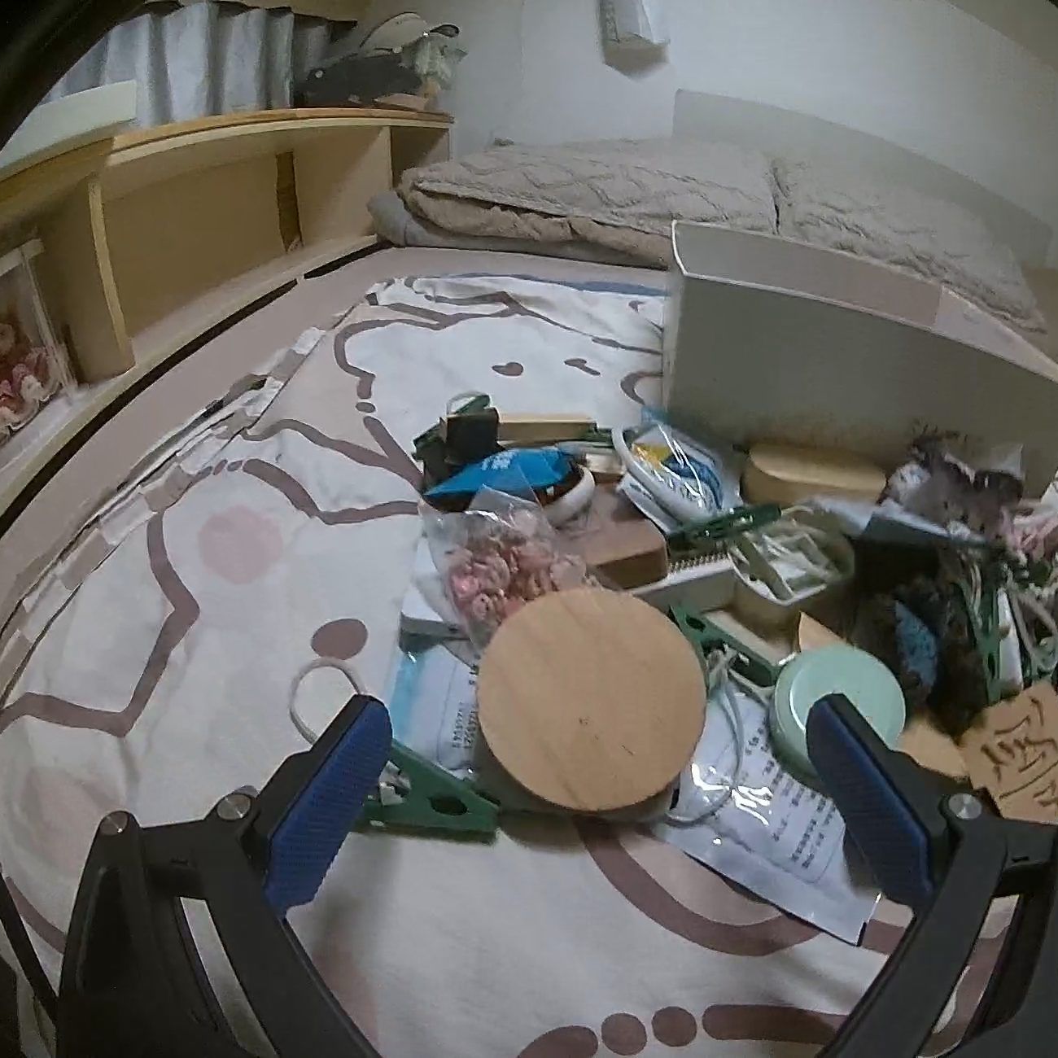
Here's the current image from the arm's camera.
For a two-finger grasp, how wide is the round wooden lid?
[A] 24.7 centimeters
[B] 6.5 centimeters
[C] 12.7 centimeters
[B]
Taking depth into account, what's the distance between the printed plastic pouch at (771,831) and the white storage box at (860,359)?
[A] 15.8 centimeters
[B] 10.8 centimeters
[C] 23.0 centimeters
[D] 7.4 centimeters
[C]
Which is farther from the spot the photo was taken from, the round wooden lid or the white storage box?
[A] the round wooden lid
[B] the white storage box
[B]
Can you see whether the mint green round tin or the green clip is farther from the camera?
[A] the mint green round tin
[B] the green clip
[A]
